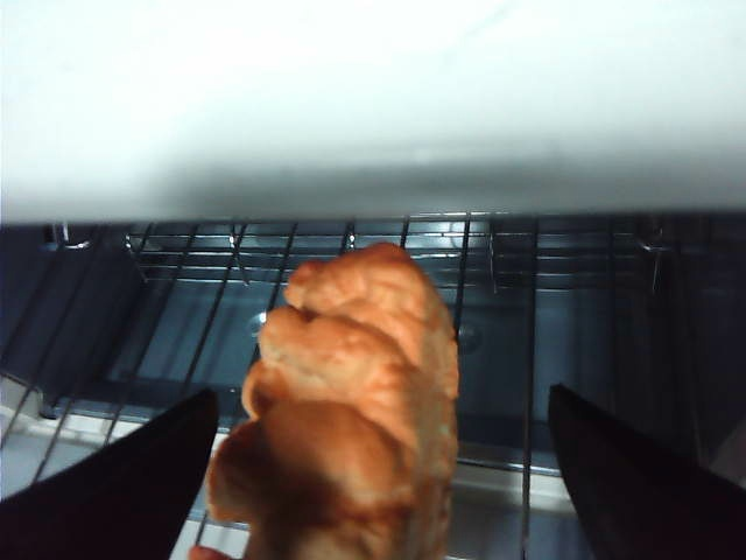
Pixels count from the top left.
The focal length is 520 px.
[INFO] measured fingertip distance to the bread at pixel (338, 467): 3.1 centimetres
